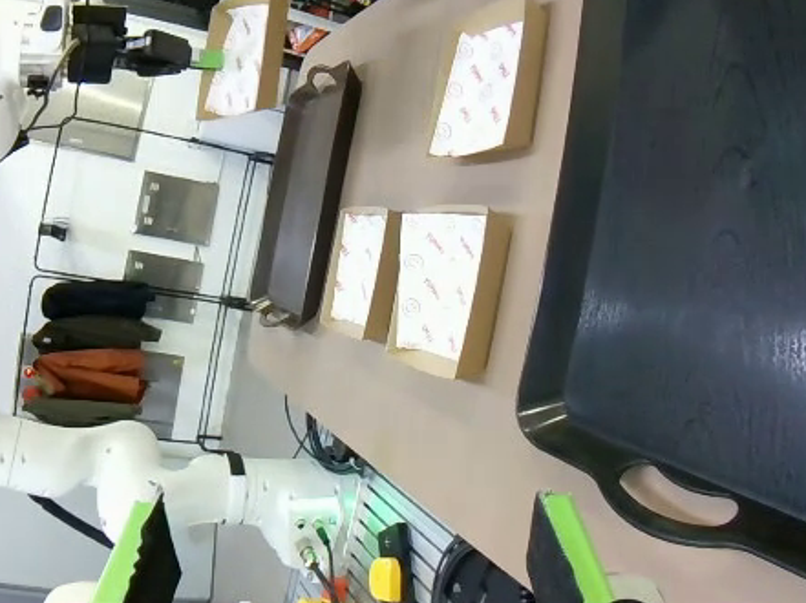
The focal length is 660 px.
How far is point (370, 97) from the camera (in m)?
0.851
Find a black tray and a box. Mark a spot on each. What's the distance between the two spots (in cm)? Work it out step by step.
Black tray: at (726, 338), depth ≈ 32.6 cm
Box: at (477, 313), depth ≈ 53.3 cm
Offset in the image plane ≈ 10.3 cm
Depth offset = 53.3 - 32.6 = 20.7 cm
Total distance = √(offset in the image plane² + depth offset²) = √(10.3² + 20.7²) = 23.1 cm
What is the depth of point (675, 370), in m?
0.358
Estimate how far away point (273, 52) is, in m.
0.628
